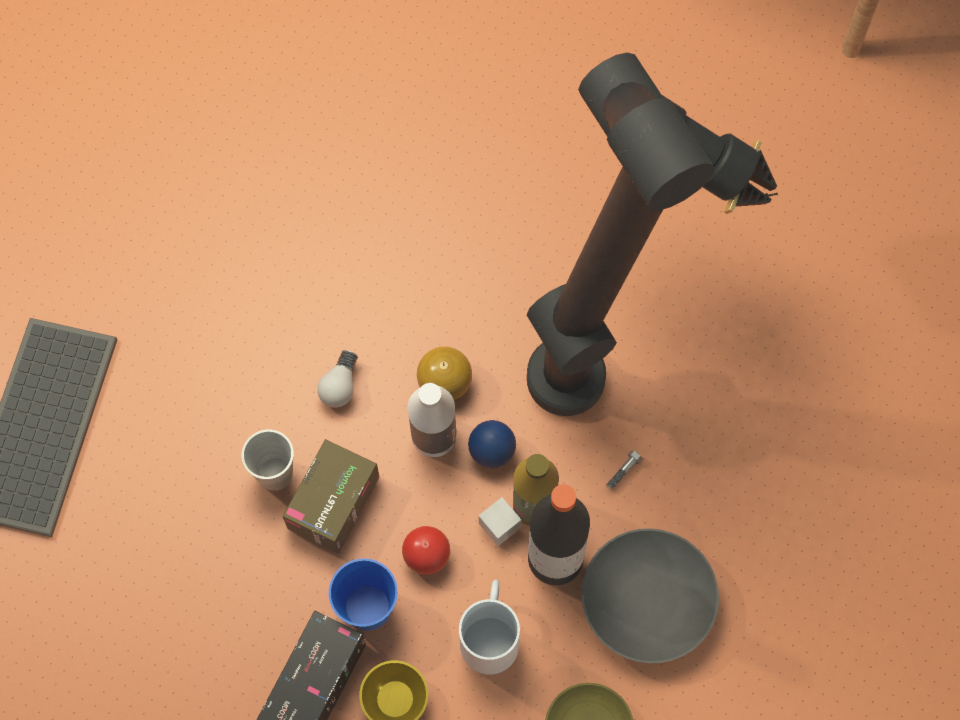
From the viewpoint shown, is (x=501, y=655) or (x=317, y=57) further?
(x=317, y=57)

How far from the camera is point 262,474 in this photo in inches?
98.24

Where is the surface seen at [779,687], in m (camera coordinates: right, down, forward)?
(0.400, 0.437, 2.390)

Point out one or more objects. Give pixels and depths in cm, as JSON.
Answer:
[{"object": "bottle", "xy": [533, 484], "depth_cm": 232.8}, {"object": "keyboard", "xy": [47, 420], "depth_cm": 251.2}]

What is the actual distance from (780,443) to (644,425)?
0.192 meters

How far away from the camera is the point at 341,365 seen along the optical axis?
251.6cm

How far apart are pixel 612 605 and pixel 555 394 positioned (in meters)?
0.303

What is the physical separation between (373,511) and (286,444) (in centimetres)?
15.5

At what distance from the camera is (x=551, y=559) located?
2.314 metres

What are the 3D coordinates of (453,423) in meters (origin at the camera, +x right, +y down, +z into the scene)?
(-0.036, 0.086, 2.430)

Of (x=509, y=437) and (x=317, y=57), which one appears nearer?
(x=509, y=437)

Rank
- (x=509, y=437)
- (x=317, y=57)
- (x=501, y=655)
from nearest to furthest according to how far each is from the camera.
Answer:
(x=501, y=655)
(x=509, y=437)
(x=317, y=57)

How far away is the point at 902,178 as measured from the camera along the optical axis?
8.711 ft

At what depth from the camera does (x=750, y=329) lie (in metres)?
2.572

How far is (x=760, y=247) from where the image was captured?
2617 millimetres

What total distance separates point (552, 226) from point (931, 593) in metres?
0.748

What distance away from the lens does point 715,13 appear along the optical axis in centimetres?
275.7

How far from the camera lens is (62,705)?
7.834ft
